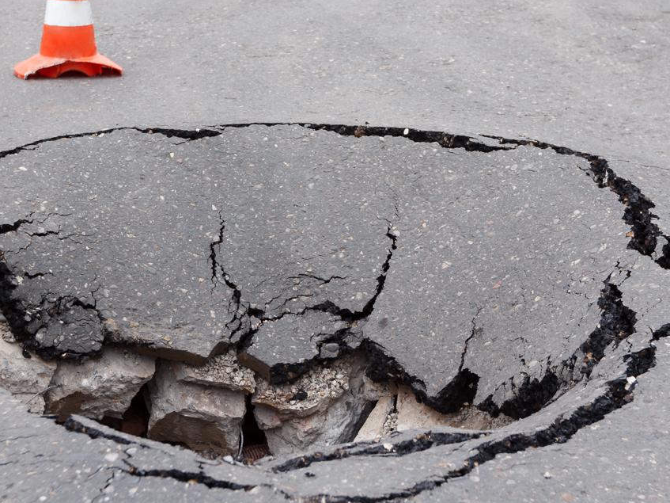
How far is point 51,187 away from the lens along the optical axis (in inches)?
144

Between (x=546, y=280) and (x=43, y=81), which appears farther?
(x=43, y=81)

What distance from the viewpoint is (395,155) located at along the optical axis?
405 centimetres

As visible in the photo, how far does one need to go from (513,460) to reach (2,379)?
2.25 metres

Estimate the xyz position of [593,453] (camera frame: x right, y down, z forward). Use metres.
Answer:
(0.78, 0.61, 2.36)

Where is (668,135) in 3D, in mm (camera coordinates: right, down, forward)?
(1842, -638, 4366)

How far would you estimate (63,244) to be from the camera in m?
3.53

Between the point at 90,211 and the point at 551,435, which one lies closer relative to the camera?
the point at 551,435

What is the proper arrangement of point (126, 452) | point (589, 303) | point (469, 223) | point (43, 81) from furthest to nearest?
point (43, 81) > point (469, 223) > point (589, 303) > point (126, 452)

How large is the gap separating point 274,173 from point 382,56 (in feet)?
5.36

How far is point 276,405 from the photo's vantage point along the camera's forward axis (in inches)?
149

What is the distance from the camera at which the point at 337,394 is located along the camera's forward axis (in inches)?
148

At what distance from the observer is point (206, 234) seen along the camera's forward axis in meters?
3.73

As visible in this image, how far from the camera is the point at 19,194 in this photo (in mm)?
3583

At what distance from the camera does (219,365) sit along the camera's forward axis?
3.70 meters

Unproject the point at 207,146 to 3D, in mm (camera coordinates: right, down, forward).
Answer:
(-664, -544, 4004)

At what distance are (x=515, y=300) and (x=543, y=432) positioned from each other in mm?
1033

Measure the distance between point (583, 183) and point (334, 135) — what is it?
128 centimetres

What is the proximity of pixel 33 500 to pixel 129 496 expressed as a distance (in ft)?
0.84

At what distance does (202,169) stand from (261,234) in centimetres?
47

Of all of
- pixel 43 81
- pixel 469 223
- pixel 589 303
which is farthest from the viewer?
pixel 43 81

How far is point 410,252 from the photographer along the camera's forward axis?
373 centimetres

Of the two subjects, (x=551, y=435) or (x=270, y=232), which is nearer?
(x=551, y=435)
